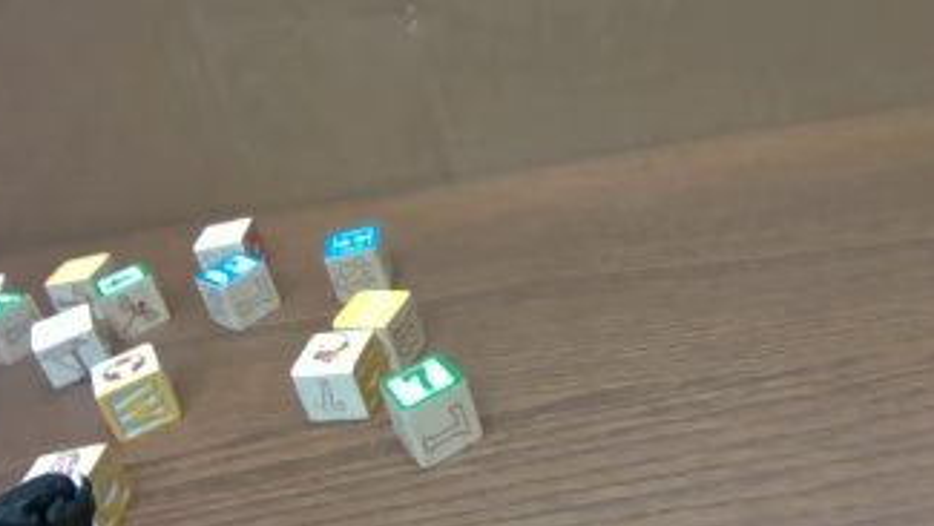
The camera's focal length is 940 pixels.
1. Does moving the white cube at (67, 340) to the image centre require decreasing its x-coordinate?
no
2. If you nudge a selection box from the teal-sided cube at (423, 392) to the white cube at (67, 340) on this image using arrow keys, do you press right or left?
left
